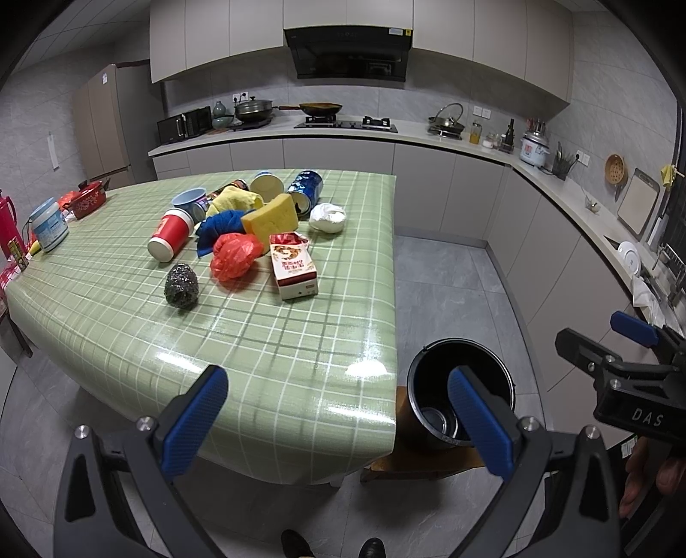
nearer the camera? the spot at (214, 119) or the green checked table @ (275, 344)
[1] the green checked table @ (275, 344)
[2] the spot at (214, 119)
1

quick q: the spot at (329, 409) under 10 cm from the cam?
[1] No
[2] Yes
1

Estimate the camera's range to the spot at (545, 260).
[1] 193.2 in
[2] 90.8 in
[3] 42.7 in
3

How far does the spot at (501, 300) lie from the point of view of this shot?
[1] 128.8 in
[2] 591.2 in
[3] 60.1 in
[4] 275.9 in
3

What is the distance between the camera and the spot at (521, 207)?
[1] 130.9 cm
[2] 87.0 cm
1

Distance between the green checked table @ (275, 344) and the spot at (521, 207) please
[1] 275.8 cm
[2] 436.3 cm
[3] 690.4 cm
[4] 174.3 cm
4

